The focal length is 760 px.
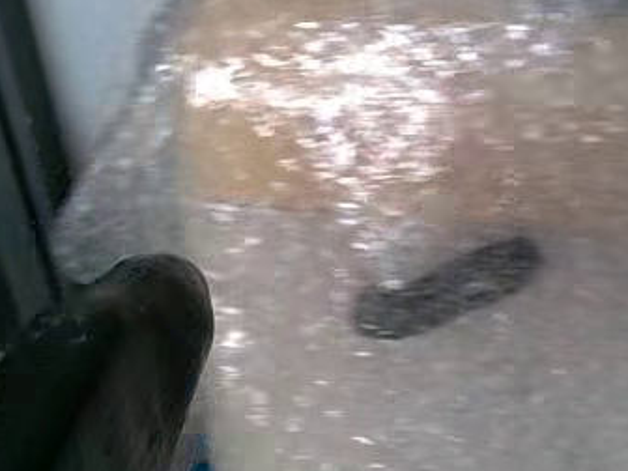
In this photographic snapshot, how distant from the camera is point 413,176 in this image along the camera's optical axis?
24.4 cm

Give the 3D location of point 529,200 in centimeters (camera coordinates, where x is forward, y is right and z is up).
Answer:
(23.9, 6.9, 1.1)

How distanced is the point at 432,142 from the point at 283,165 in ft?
0.164

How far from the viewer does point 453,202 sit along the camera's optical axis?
245mm

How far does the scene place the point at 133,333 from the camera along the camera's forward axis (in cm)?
7.9

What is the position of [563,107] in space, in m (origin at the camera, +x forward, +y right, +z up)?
(0.217, 0.073, 0.038)

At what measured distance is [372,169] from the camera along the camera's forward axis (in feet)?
0.808

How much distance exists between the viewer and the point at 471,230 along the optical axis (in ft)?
0.815

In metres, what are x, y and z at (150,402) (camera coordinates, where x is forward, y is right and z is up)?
(0.084, -0.017, -0.018)

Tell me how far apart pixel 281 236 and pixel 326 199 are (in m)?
0.022

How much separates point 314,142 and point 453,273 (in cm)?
6.4

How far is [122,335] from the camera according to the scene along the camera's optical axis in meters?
0.077

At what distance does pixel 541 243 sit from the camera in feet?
0.802

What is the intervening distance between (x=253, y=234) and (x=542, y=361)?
0.362 ft

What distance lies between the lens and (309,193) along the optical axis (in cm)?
25.6

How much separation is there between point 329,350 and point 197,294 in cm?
18.1

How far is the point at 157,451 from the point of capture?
88 mm
